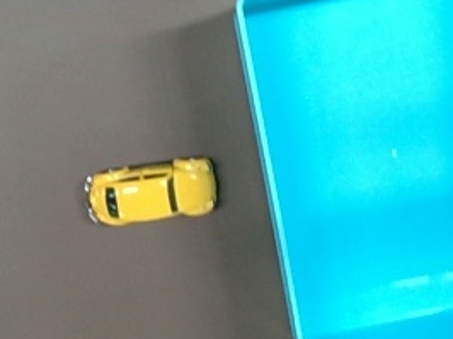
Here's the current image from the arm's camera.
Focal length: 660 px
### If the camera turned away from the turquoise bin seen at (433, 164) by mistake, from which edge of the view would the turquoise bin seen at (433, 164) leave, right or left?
right

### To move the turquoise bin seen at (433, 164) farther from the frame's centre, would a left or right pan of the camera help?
left

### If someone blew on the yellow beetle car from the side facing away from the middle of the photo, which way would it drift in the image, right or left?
right

